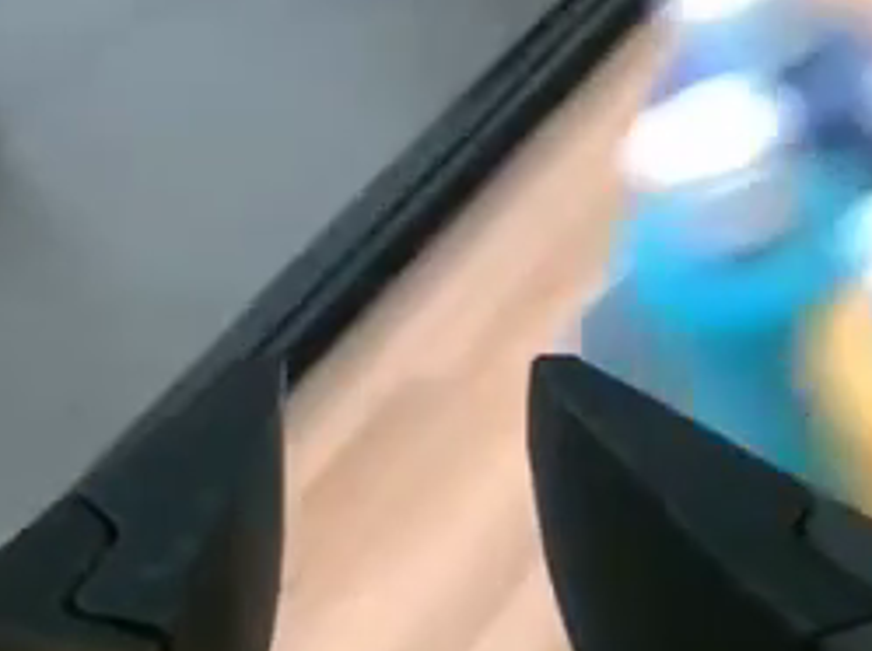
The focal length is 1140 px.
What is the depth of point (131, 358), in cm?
190.9
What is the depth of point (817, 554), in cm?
6.6
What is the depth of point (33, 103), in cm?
275.0
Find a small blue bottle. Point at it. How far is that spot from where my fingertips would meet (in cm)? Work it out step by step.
Where the fingertips would meet: at (415, 415), depth ≈ 11.0 cm
Small blue bottle: at (733, 246), depth ≈ 21.6 cm
Ahead = object depth - fingertip depth = 21.6 - 11.0 = 10.6 cm
Right of the fingertips ≈ 7.0 cm
Down from the fingertips ≈ -1.3 cm
Distance = √(ahead² + right² + down²) = √(10.6² + 7.0² + (-1.3)²) = 12.8 cm
